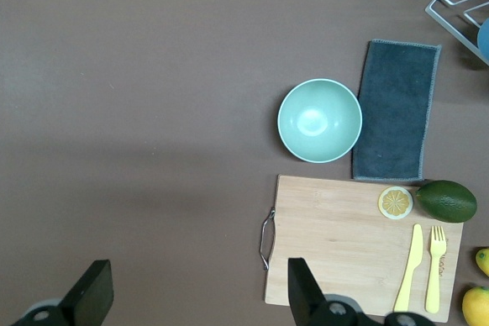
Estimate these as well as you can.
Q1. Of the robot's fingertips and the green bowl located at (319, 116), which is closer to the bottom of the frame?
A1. the robot's fingertips

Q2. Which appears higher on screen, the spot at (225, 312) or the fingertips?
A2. the fingertips

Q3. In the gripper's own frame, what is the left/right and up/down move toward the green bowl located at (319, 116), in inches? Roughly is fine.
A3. right: 7 inches, up: 3 inches

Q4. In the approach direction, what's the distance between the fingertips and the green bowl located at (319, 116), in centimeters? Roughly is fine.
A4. around 40 centimeters

